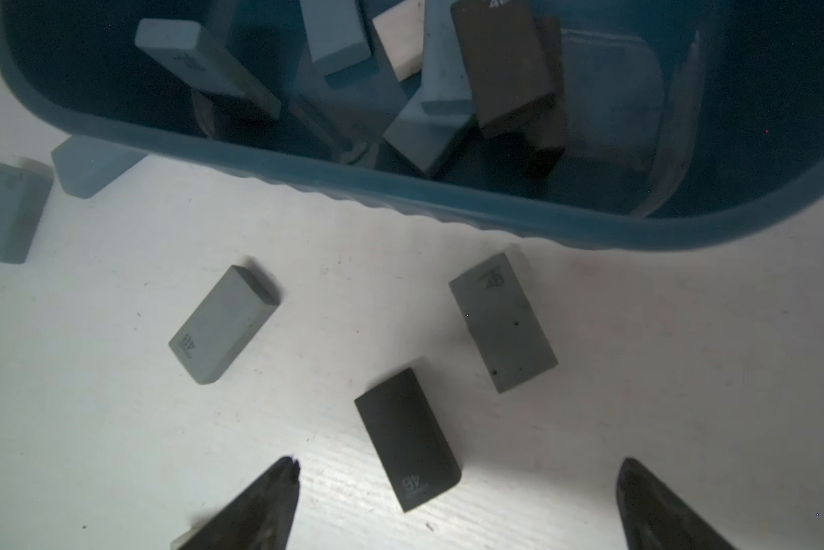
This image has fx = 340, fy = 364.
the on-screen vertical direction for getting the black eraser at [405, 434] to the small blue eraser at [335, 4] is up
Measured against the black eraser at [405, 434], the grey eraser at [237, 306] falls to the left in the image.
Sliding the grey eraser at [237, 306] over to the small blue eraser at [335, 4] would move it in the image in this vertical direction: up.
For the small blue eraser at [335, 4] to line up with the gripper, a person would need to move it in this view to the right.
